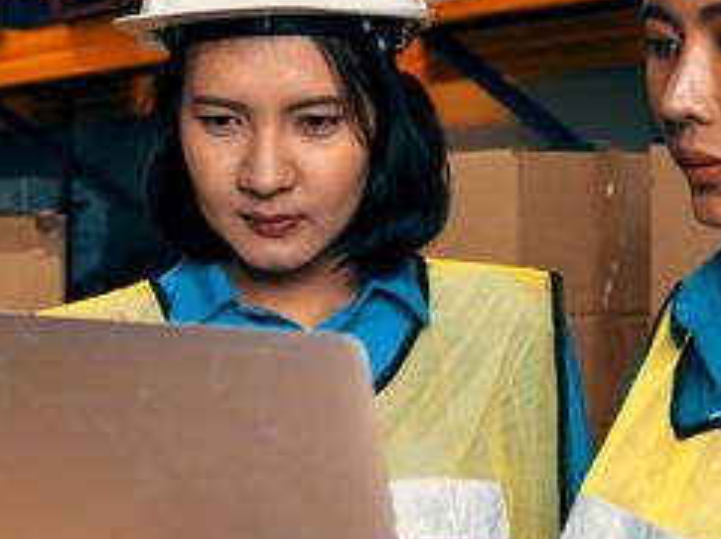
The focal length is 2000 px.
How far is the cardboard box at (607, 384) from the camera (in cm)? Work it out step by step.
Edges: (601, 314), (601, 442)
Real size ≈ 20.1 cm
Apparent size = 442 - 314 = 128 px
Distance from the camera = focal length × real size / apparent size = 2000 × 20.1 / 128 = 314.1 cm
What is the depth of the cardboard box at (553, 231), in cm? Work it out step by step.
Edges: (434, 242), (649, 242)
Real size ≈ 33.5 cm
Apparent size = 649 - 434 = 215 px
Distance from the camera = focal length × real size / apparent size = 2000 × 33.5 / 215 = 311.6 cm
